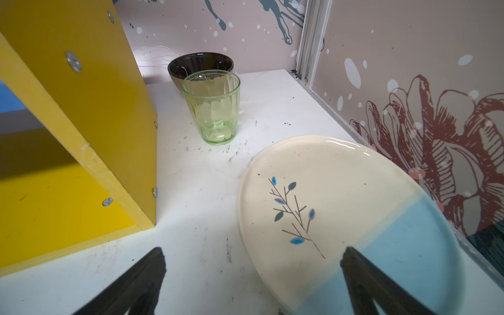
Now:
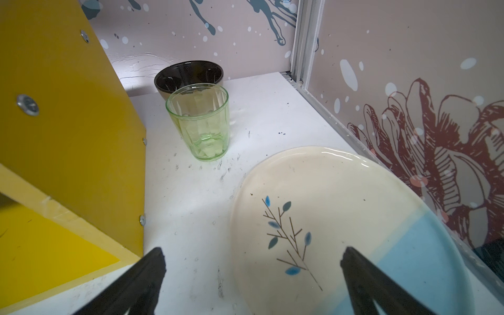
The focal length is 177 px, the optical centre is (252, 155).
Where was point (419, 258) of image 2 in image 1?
[416, 235]
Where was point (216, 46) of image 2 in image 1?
[226, 41]
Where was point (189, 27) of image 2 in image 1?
[201, 21]
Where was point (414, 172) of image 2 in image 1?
[413, 165]
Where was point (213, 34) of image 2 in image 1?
[224, 29]
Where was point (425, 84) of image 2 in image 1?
[425, 80]
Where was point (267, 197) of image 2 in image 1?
[273, 177]
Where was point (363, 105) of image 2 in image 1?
[365, 102]
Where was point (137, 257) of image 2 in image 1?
[151, 223]
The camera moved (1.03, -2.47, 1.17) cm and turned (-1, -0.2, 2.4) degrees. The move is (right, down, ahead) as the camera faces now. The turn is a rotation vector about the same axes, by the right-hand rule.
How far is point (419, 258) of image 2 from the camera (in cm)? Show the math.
Same point in image 1: (416, 235)
Lens distortion: small, but non-square pixels can throw off triangulation
Depth by eye ~ 16.2 cm
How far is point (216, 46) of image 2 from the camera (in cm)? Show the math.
Same point in image 1: (226, 41)
Lens distortion: small, but non-square pixels can throw off triangulation
Depth by eye ~ 41.7 cm
